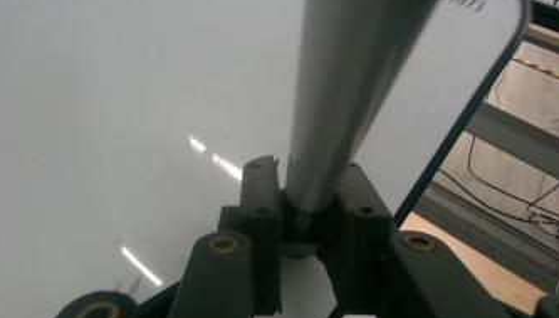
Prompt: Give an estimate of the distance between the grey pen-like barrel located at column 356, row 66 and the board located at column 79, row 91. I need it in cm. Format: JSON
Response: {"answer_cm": 14.9}

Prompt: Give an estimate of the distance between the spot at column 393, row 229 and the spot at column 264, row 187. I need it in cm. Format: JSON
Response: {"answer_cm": 3.2}

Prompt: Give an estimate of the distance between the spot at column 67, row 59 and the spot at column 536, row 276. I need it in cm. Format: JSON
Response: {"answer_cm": 163.2}

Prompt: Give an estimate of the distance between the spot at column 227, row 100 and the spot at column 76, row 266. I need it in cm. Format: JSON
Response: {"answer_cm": 8.4}

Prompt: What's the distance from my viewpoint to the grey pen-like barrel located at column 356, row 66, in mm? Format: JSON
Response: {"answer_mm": 49}

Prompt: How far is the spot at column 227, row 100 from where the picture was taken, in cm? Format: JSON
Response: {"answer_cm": 14.9}

